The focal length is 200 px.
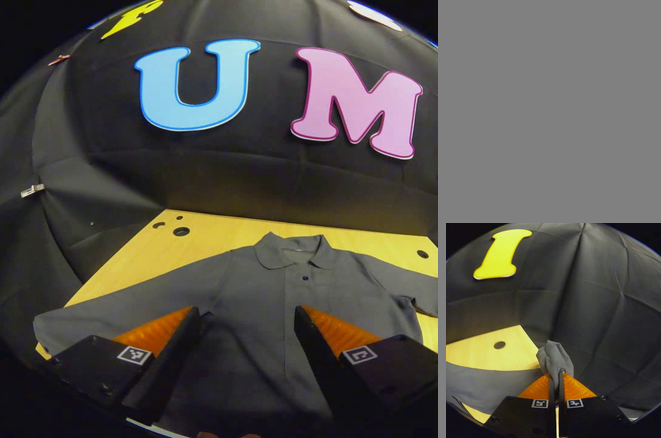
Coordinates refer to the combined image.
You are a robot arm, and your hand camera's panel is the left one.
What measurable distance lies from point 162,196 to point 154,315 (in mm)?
478

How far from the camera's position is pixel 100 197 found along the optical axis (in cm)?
66.0

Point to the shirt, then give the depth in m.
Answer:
[285,291], 0.360 m

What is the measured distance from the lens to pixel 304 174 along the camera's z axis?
1.602 ft

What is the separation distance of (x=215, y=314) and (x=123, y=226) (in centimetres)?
58.4

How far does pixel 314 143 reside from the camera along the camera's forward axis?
417 mm

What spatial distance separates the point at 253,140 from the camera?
0.459 m

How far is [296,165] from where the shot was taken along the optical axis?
47.7 cm

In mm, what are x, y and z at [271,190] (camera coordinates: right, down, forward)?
(152, -98, 555)

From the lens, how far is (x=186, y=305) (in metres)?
0.337

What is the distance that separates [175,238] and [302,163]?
43.6 cm

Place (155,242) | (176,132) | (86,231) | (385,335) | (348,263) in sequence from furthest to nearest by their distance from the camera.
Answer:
(86,231) → (155,242) → (176,132) → (348,263) → (385,335)

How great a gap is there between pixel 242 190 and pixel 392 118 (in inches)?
20.13

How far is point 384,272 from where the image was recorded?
0.349 m

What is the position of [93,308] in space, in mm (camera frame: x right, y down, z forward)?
(-277, 208, 310)

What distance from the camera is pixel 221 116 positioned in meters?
0.429

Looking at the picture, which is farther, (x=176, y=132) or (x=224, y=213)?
(x=224, y=213)

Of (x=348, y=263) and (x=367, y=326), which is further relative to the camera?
(x=348, y=263)
